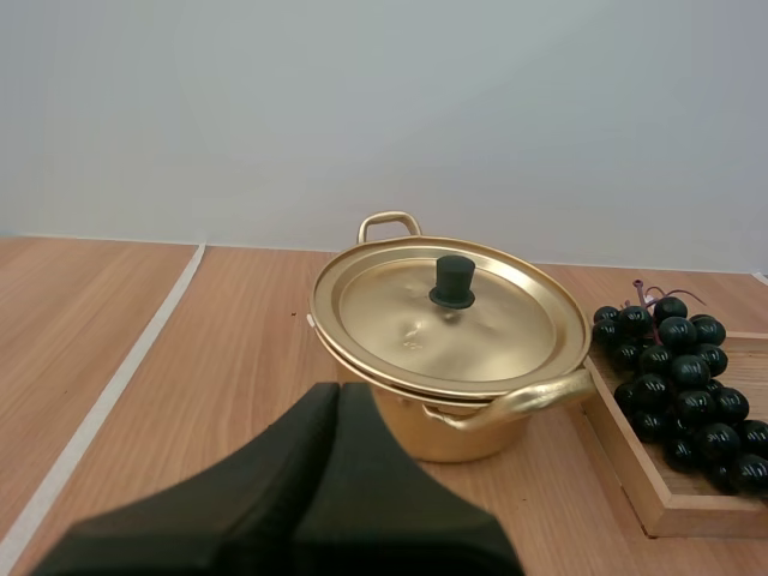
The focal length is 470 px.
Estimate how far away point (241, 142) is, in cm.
44.0
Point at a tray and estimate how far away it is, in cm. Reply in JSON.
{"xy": [673, 503], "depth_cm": 23.9}
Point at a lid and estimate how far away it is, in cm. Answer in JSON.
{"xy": [475, 327], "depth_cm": 27.1}
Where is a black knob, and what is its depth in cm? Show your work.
Pixel: (451, 293)
Edges: (452, 256), (452, 307)
Span in the image = 307 - 256 = 51 px
True span: about 3.1 cm
Distance from the camera = focal length * true span / span in the image = 470 * 3.1 / 51 = 28.6 cm
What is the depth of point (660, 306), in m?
0.330
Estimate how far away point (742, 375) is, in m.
0.359
